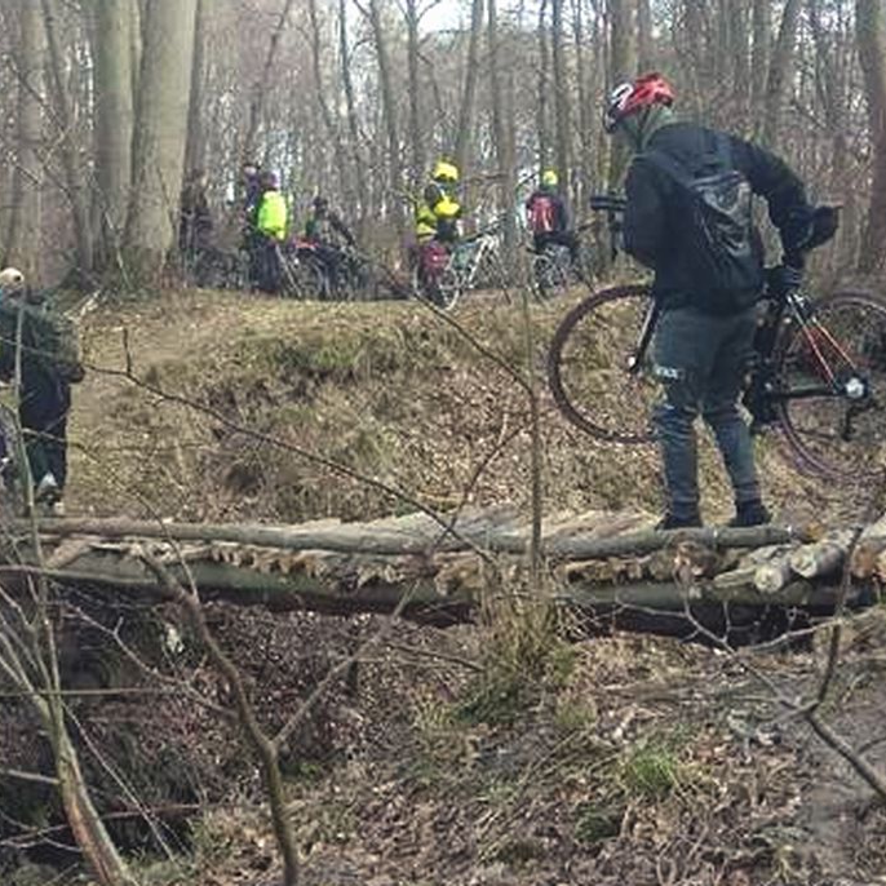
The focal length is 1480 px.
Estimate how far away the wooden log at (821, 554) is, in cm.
530.5
